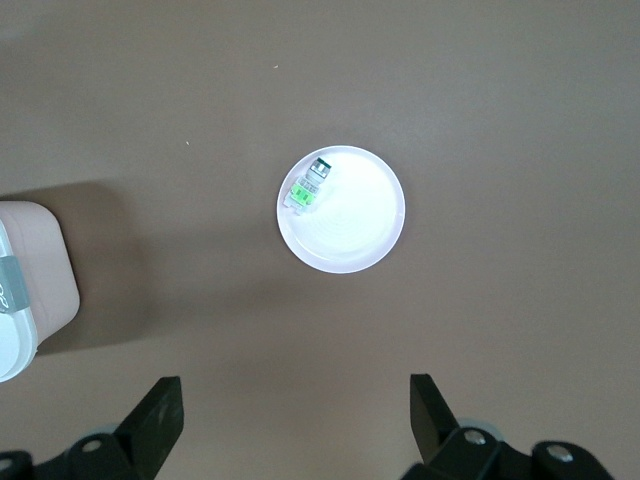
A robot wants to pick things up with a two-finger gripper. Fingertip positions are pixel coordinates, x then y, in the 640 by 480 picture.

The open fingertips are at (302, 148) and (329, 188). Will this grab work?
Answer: Yes

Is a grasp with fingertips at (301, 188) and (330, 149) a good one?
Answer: No

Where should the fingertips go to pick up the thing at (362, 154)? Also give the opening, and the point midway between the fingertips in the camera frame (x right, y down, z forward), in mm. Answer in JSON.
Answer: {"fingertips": [[271, 196], [325, 196]], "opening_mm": 79, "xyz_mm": [-34, -66, 564]}

